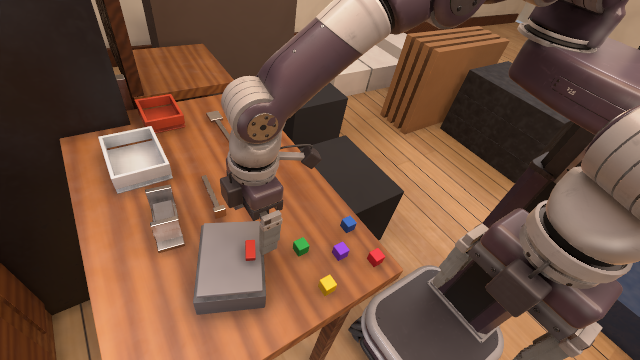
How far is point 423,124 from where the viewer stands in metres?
2.50

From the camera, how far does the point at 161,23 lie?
5.703ft

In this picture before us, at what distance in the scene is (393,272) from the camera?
67.7cm

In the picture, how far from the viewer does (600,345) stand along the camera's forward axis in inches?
57.09

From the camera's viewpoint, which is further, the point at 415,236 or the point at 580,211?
the point at 415,236

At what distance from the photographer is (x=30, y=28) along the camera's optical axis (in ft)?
2.10

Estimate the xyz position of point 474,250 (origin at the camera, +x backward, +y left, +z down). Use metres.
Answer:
(-0.300, -0.147, 0.067)

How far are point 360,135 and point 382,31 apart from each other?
6.625 feet

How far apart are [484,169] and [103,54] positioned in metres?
2.30

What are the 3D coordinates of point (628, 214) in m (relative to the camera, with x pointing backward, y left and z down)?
(-0.199, -0.195, 0.022)

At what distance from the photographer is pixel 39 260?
100.6cm

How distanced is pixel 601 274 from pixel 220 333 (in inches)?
20.69

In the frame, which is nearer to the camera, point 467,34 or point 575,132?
point 575,132

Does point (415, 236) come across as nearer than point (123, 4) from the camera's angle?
Yes

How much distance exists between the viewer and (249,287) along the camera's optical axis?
0.54 meters

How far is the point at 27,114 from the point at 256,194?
69.5cm

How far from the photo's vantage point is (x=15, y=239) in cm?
91.5

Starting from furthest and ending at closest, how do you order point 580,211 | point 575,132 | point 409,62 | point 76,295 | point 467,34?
point 467,34, point 409,62, point 76,295, point 575,132, point 580,211

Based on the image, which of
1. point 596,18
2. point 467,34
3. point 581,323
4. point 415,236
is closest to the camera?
point 581,323

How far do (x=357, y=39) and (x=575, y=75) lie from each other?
1.240 ft

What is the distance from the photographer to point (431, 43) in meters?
2.08

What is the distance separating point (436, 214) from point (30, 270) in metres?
1.85

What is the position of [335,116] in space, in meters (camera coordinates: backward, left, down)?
(-1.990, -0.098, -0.402)
